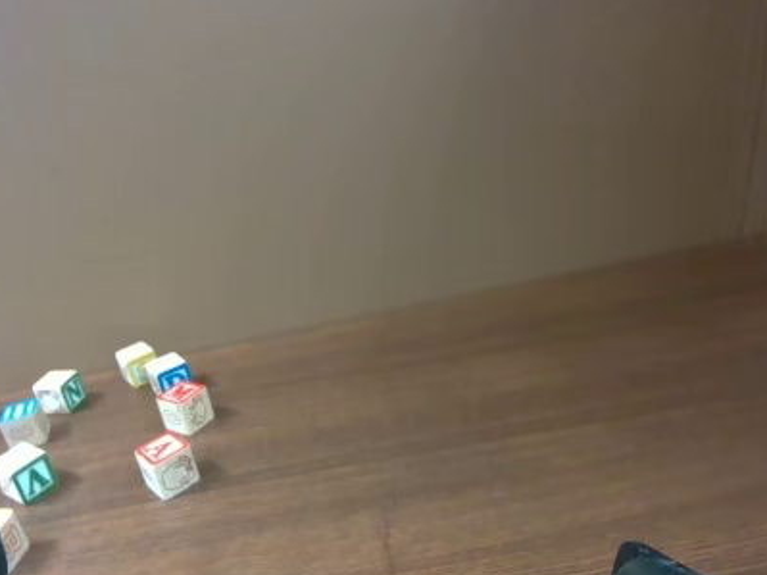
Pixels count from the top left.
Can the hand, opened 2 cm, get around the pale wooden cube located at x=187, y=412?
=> No.
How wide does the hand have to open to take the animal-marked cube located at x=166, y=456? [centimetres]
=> 3.7 cm.
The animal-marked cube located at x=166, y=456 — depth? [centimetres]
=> 42.2 cm.
